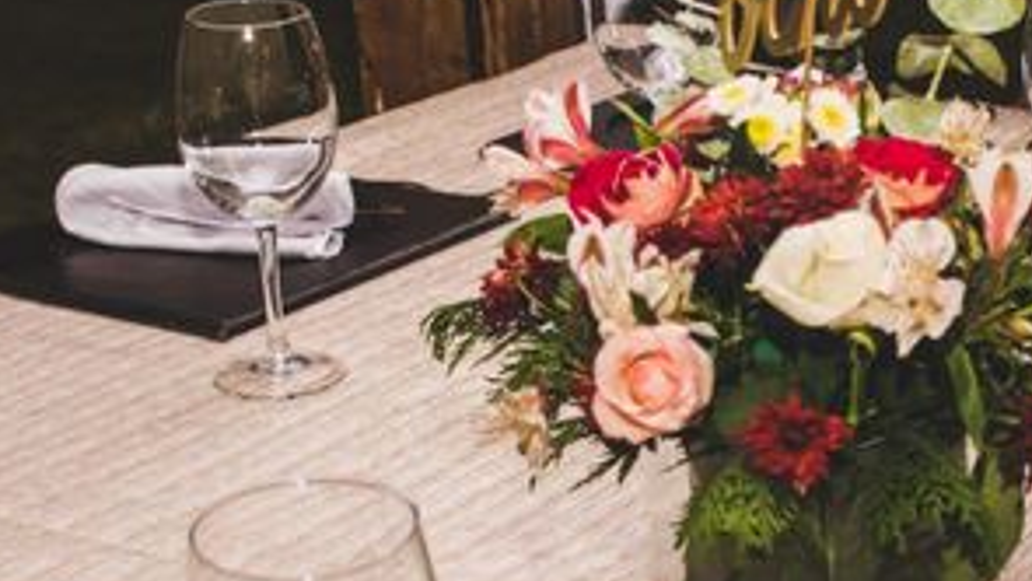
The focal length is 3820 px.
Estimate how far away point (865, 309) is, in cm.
152.7
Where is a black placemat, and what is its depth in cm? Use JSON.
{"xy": [211, 278], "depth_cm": 211.3}
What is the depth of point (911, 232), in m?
1.525
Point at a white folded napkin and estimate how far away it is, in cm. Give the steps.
Location: (190, 215)
Opposite edges: (57, 201), (348, 225)
Size in pixels = sqrt((348 - 57)^2 + (225 - 201)^2) = 292 px
True size ≈ 16.5 cm
Distance from the camera = focal length * true size / size in pixels = 3820 * 16.5 / 292 = 215.9 cm
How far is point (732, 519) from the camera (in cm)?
156.3
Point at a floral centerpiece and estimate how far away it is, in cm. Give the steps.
Location: (813, 365)
Opposite edges: (498, 148), (1023, 512)
Size in pixels = sqrt((1023 - 498)^2 + (512 - 148)^2) = 639 px
True size ≈ 26.4 cm
Distance from the camera = focal length * true size / size in pixels = 3820 * 26.4 / 639 = 157.8 cm
